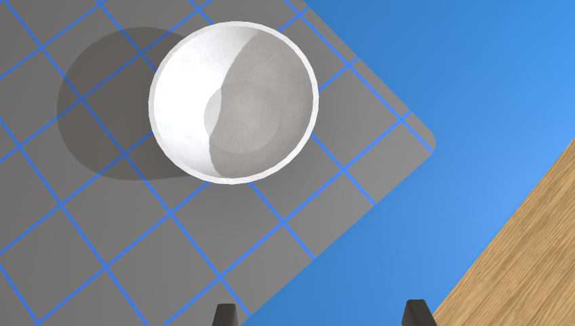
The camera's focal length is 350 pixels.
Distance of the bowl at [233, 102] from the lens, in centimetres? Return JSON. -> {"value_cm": 21.7}
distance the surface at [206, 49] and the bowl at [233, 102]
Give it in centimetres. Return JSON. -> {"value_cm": 3.5}
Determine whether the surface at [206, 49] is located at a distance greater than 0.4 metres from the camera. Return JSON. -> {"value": false}
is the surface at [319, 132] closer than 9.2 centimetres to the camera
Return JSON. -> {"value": false}
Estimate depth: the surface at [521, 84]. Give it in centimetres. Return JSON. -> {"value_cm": 22.0}
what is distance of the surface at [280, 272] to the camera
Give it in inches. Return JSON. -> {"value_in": 7.9}
